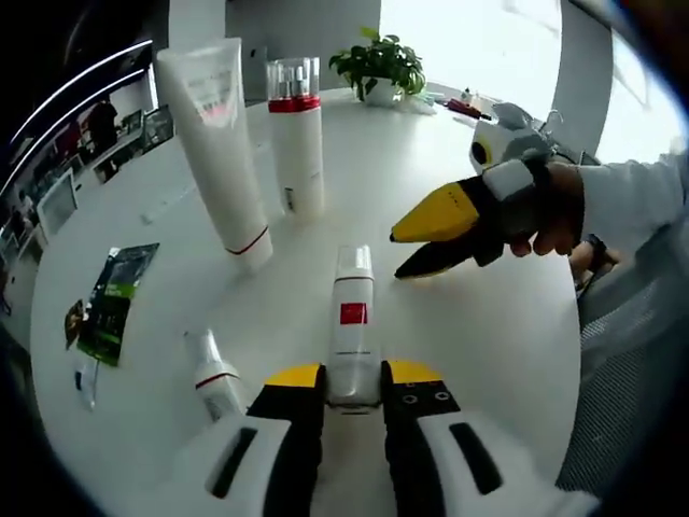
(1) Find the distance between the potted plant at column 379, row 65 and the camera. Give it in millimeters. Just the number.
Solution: 607
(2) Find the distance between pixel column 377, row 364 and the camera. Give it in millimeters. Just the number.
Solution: 104
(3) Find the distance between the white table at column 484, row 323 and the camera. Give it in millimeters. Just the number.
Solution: 163
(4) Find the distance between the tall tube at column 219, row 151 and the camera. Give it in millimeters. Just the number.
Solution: 109
